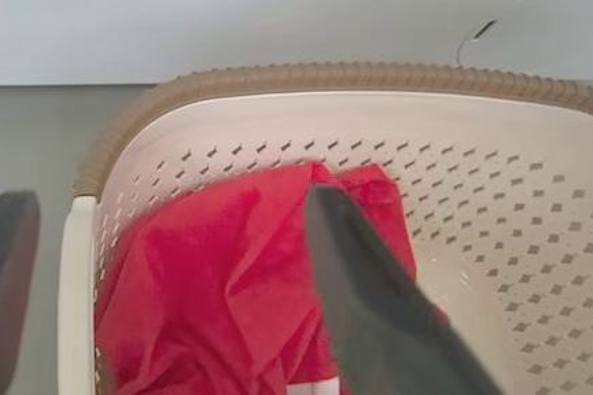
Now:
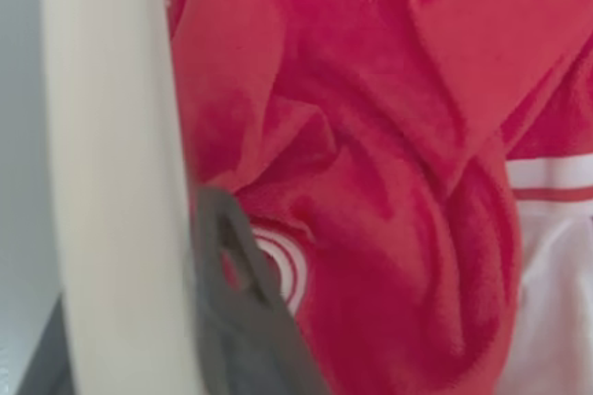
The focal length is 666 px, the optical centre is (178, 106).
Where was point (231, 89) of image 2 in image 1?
[134, 338]
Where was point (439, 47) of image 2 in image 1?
[239, 318]
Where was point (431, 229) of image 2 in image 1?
out of view
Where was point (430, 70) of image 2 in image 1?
[237, 330]
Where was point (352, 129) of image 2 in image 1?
[200, 361]
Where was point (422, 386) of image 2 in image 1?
out of view
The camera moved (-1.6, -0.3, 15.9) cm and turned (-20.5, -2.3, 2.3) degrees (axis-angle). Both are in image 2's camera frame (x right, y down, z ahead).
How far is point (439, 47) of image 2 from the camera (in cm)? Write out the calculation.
Same point in image 1: (239, 318)
Lens distortion: small
With the camera's turn undone = (239, 318) rotated by (20.5, 2.3, -2.3) degrees = (266, 70)
Shift in x = 266 − 439 = -173 px
Pixels from centre = 266 − 178 = 88 px
Depth = (focal length × move right − pixels from centre × move ahead) ÷ shift = (666 × (-1.6) − 88 × 15.9) ÷ (-173) = (-1065.6 − 1399.2) ÷ (-173) = -2464.8 ÷ (-173) = 14.2 cm
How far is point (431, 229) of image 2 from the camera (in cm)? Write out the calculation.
Same point in image 1: out of view, so can't triangulate
Depth by eye ≈ 15.3 cm
